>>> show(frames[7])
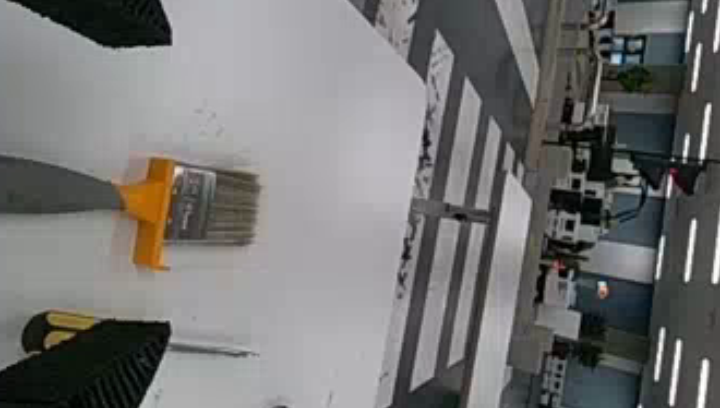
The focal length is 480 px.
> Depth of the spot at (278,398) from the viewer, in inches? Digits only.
16.8
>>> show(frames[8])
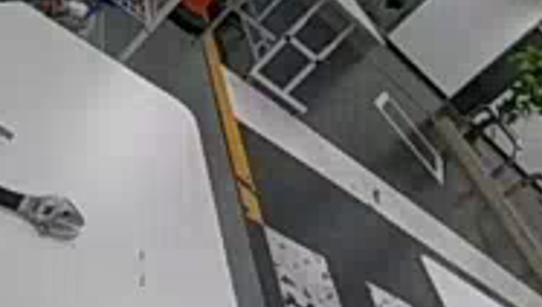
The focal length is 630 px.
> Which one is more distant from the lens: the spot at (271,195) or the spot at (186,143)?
spot at (271,195)
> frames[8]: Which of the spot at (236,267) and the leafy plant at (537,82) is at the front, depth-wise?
spot at (236,267)
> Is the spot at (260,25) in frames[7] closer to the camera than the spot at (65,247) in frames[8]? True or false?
true
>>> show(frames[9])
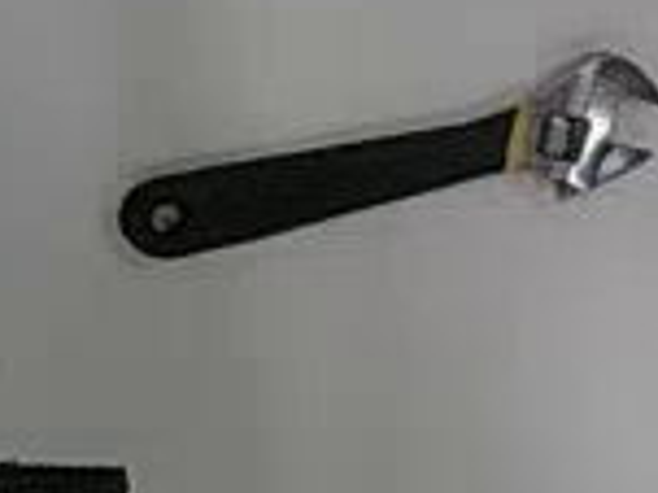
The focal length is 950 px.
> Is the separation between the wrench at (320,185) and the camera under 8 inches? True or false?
false
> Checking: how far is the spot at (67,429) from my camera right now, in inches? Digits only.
12.2
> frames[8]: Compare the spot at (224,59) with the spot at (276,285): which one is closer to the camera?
spot at (276,285)
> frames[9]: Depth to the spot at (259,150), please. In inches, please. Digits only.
12.0
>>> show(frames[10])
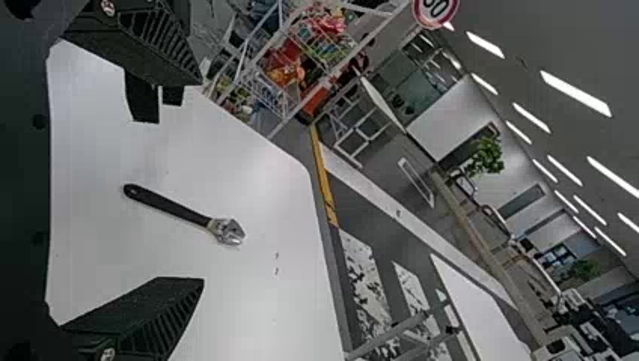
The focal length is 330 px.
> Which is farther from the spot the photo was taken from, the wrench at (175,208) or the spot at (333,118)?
spot at (333,118)
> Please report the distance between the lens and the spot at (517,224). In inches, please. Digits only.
302.2
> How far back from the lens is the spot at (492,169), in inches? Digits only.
275.7
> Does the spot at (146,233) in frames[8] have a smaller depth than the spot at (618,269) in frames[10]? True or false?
true
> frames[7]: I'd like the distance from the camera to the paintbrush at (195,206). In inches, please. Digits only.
11.0
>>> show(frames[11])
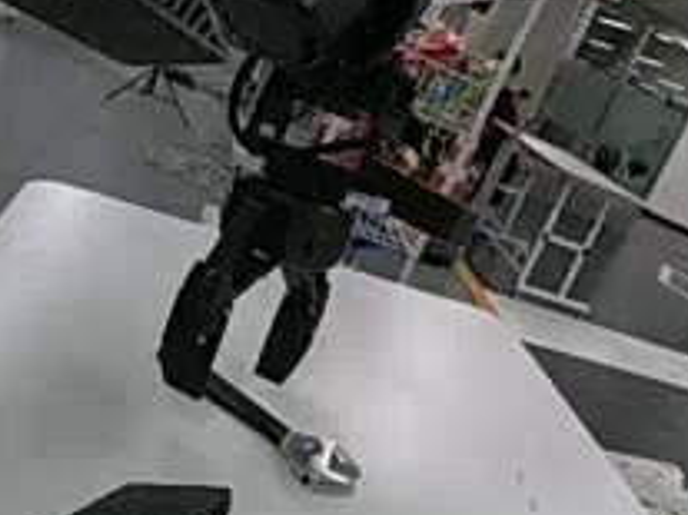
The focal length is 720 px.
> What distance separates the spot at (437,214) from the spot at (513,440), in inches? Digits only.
12.2
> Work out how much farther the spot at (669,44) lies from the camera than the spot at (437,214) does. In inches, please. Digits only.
212.4
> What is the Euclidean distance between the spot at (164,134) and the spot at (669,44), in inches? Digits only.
169.5
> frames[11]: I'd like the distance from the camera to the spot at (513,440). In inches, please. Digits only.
26.7
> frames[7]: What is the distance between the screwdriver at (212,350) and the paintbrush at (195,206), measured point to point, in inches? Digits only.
4.4
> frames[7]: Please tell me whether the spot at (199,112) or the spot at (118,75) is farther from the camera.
spot at (199,112)
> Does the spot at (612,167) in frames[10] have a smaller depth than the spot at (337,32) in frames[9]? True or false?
false
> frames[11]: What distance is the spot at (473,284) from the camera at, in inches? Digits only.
144.1
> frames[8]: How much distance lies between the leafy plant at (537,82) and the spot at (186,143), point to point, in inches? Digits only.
272.4
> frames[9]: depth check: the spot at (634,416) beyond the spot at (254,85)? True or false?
true
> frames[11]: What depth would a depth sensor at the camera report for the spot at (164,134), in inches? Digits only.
159.1
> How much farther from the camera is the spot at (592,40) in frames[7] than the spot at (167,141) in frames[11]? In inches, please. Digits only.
115.4
